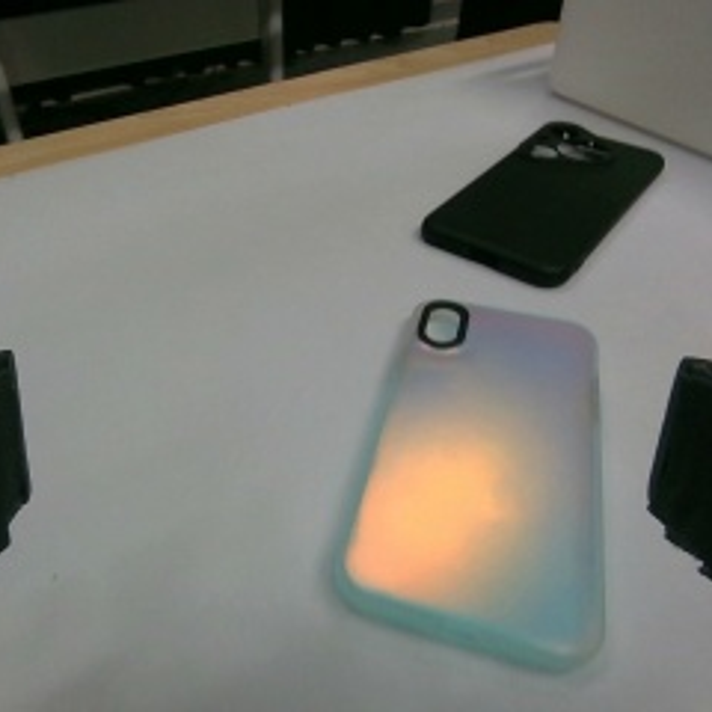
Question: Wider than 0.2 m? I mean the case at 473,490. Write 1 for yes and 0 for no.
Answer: 0

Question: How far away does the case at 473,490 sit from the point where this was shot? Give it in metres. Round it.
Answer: 0.22 m

